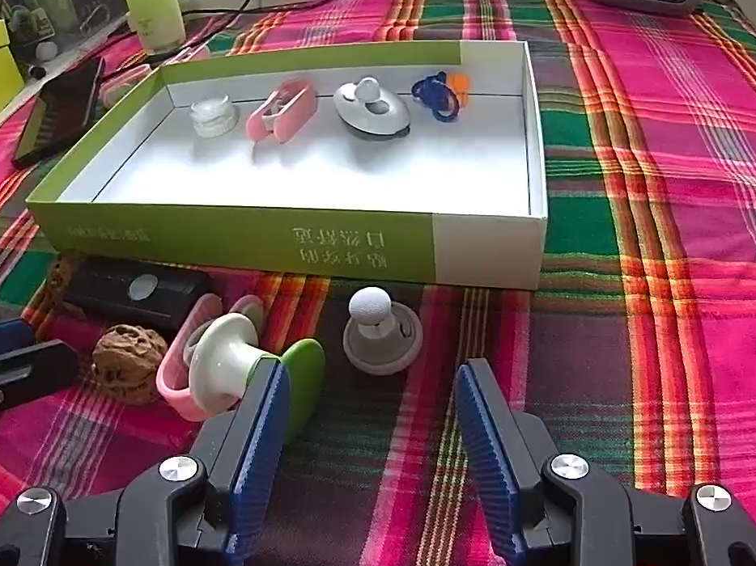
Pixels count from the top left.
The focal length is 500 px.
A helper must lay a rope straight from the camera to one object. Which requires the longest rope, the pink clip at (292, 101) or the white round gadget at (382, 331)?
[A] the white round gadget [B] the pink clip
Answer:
B
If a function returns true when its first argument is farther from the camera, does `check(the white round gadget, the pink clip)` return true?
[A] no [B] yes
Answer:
A
